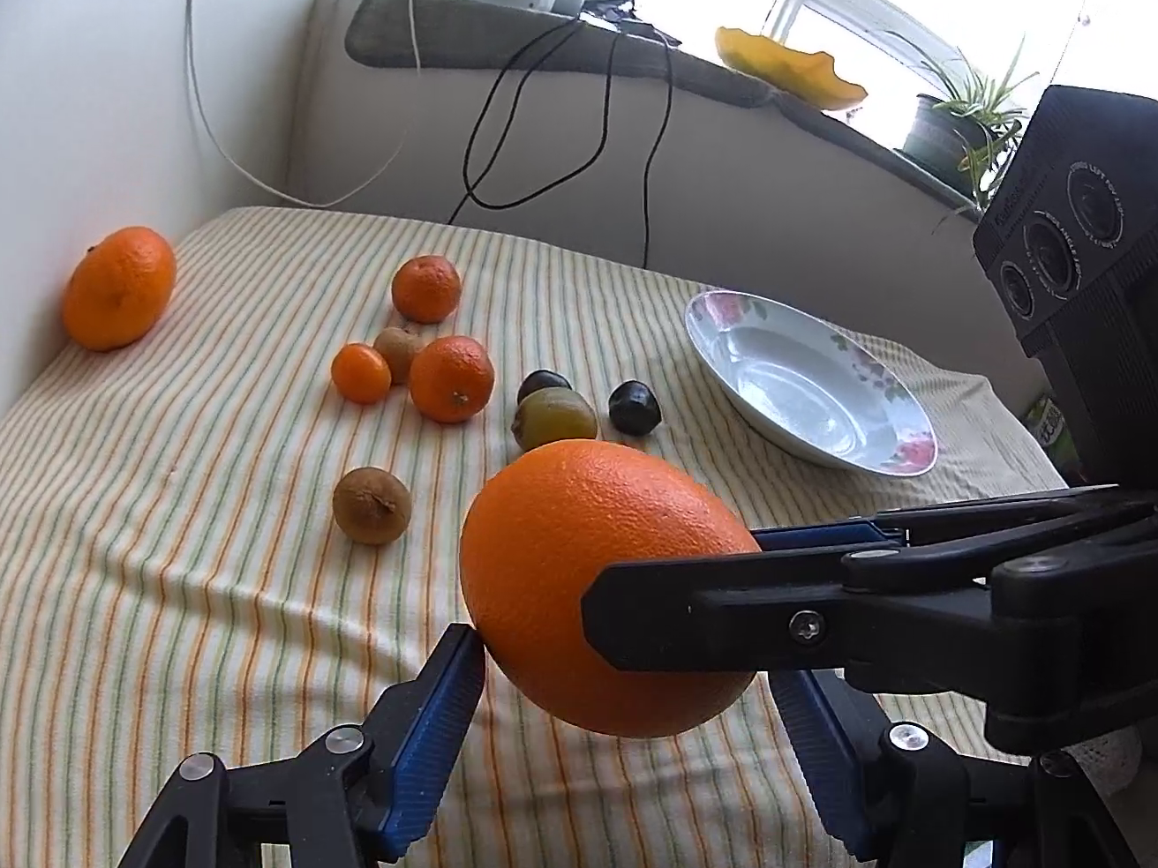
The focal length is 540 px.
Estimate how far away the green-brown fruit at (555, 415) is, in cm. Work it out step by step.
Physical size ≈ 3.2 cm
Edges: (512, 423), (593, 409)
Size in pixels = √((593 - 512)² + (423 - 409)²) = 82 px
Depth = focal length × physical size / size in pixels = 540 × 3.2 / 82 = 21.1 cm
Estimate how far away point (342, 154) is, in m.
0.41
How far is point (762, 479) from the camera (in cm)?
26.5
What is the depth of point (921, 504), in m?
0.30
